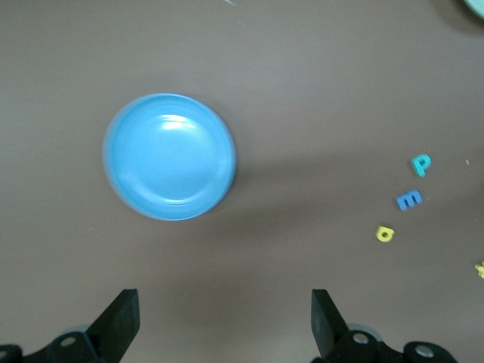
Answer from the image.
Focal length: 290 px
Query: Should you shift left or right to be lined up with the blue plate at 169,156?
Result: left
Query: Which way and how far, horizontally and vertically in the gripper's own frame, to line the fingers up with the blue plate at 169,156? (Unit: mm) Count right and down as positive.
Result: (-110, -80)
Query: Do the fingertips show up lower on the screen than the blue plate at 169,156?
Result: yes
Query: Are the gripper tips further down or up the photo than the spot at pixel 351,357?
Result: up
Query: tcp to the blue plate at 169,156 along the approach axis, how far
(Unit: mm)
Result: 314
